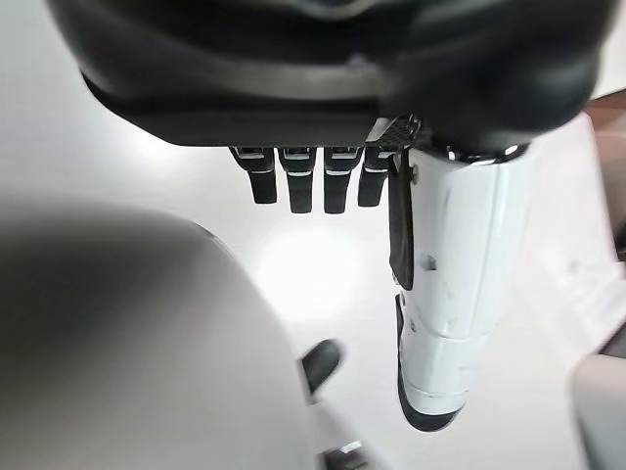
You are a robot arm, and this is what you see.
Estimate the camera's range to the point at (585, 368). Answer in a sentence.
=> In this image, the depth of the point at (585, 368) is roughly 31.0in.
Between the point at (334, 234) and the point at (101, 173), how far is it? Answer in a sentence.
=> The estimated distance from the point at (334, 234) to the point at (101, 173) is 20.4in.
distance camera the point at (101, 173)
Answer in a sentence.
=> Relative to the camera, the point at (101, 173) sits at a depth of 26.5in.
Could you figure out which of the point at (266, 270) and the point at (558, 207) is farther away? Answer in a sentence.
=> Of the point at (266, 270) and the point at (558, 207), the more distant from the viewpoint is the point at (558, 207).
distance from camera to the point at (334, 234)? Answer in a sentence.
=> From the viewpoint of this photo, the point at (334, 234) is 28.7in away.
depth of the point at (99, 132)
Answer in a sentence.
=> The photo places the point at (99, 132) at a depth of 26.8in.
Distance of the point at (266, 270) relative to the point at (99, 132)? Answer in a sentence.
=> In the real scene, the point at (99, 132) and the point at (266, 270) are separated by 18.4in, point to point.
